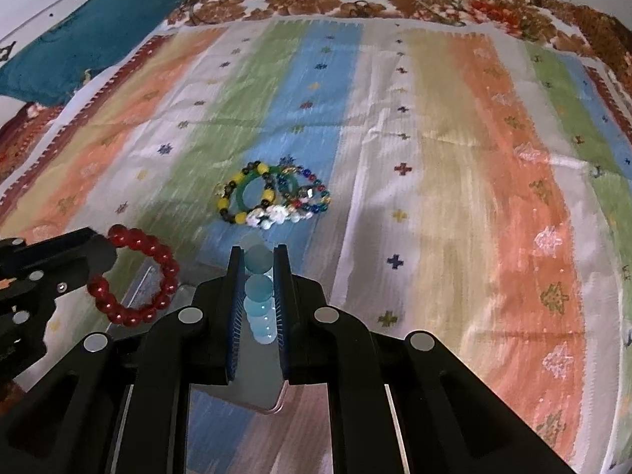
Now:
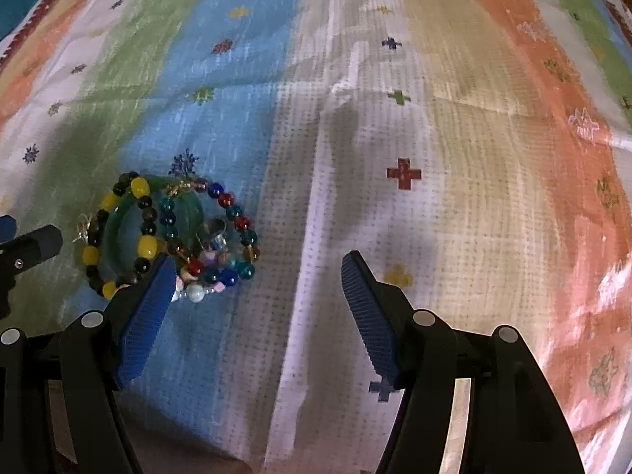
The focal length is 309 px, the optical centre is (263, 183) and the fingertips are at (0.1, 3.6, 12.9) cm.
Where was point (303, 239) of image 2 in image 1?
[352, 196]
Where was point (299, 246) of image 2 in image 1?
[350, 199]
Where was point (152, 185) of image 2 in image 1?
[270, 168]
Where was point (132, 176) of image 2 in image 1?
[258, 163]
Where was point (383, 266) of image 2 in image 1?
[392, 209]
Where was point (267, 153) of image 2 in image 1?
[334, 158]
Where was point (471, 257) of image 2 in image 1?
[438, 208]
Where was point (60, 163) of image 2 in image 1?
[194, 156]
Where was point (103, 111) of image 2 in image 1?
[227, 131]
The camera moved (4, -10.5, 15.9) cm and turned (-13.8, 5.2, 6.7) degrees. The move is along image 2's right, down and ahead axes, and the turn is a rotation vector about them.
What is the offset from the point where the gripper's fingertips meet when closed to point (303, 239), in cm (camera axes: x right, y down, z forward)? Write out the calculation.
Match in image 1: (352, 196)
Lens distortion: small
Corrected for the turn = (352, 196) rotated by (13.8, -5.2, -6.7) degrees = (320, 112)
Shift in y = 112 - 239 = -127 px
Pixels from centre = 112 - 183 = -71 px
Depth = (focal length * move down - pixels from centre * move ahead) / shift = (309 * (-10.5) - (-71) * 15.9) / (-127) = (-3244.5 - (-1128.9)) / (-127) = -2115.6 / (-127) = 16.7 cm
Right of the camera = (x - centre x) * depth / focal length = (303 - 263) * 16.7 / 309 = 2.2 cm
Down from the camera = (y - centre y) * depth / focal length = (239 - 183) * 16.7 / 309 = 3.0 cm
Offset = (right, down, depth) - fingertips = (2.2, 3.0, 16.7) - (0.1, 3.6, 12.9) = (2.1, -0.6, 3.8) cm
Is that point where the fingertips would close? no
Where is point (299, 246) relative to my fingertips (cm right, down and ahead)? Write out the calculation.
Match in image 1: (350, 199)
Lens distortion: small
Corrected for the turn = (350, 199) rotated by (13.8, -5.2, -6.7) degrees = (319, 116)
Shift in y = 116 - 246 = -130 px
Pixels from centre = 116 - 183 = -67 px
Depth = (focal length * move down - pixels from centre * move ahead) / shift = (309 * (-10.5) - (-67) * 15.9) / (-130) = (-3244.5 - (-1065.3)) / (-130) = -2179.2 / (-130) = 16.8 cm
Right of the camera = (x - centre x) * depth / focal length = (299 - 263) * 16.8 / 309 = 2.0 cm
Down from the camera = (y - centre y) * depth / focal length = (246 - 183) * 16.8 / 309 = 3.4 cm
Offset = (right, down, depth) - fingertips = (2.0, 3.4, 16.8) - (0.1, 3.6, 12.9) = (1.9, -0.2, 3.9) cm
Is that point where the fingertips would close? no
